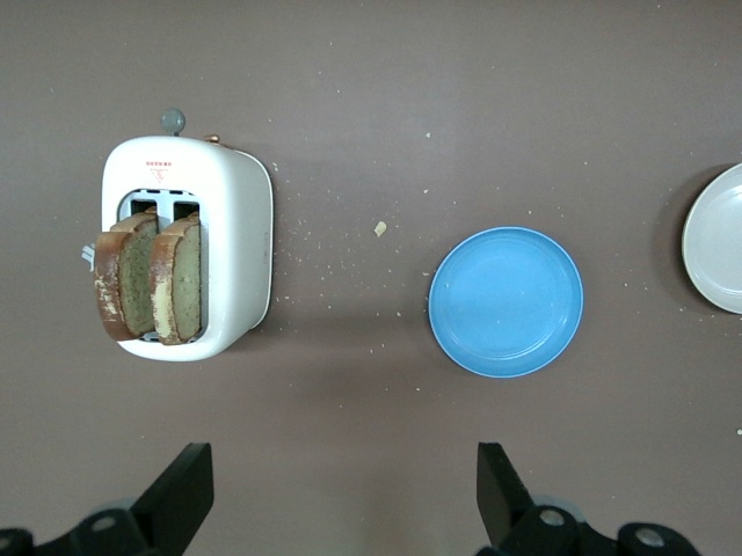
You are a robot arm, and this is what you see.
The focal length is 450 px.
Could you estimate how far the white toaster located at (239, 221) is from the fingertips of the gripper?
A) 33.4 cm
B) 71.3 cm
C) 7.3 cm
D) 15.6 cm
A)
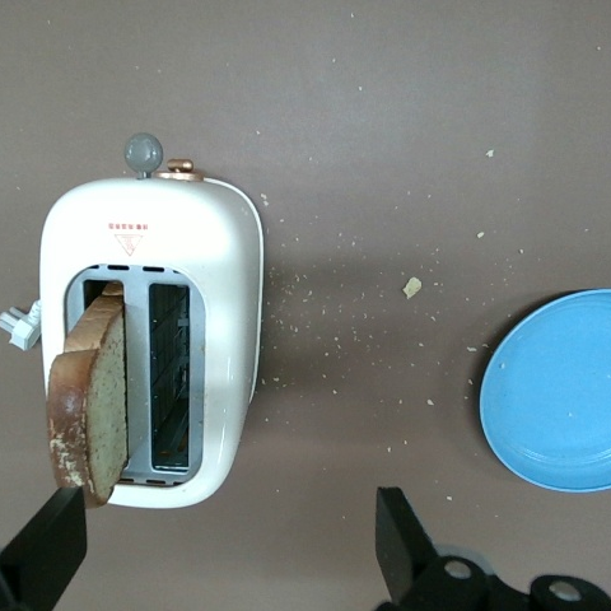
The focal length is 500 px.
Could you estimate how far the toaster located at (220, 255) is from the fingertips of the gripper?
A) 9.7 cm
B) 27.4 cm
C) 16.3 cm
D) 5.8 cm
C)
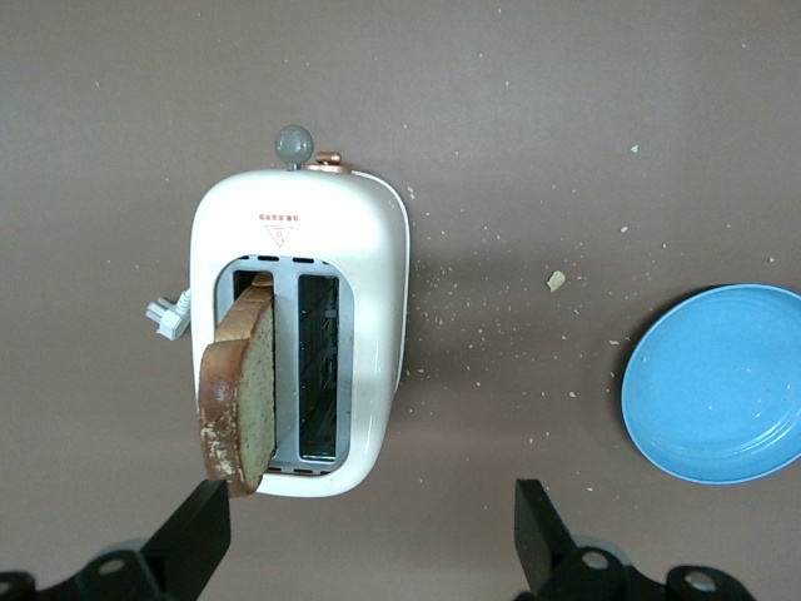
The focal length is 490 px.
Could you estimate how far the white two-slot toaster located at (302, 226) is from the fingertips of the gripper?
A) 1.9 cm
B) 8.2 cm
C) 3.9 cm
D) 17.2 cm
D)
